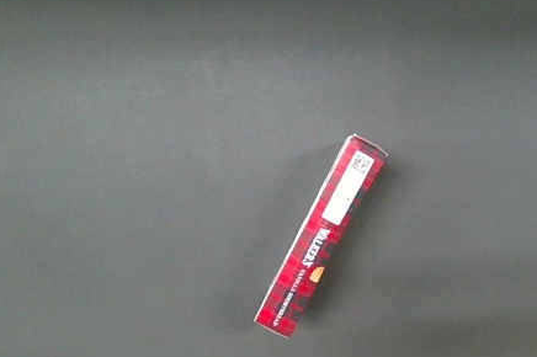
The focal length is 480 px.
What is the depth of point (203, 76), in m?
0.534
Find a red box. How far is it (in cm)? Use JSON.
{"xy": [322, 238], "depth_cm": 48.4}
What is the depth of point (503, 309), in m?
0.582
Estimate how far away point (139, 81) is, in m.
0.534
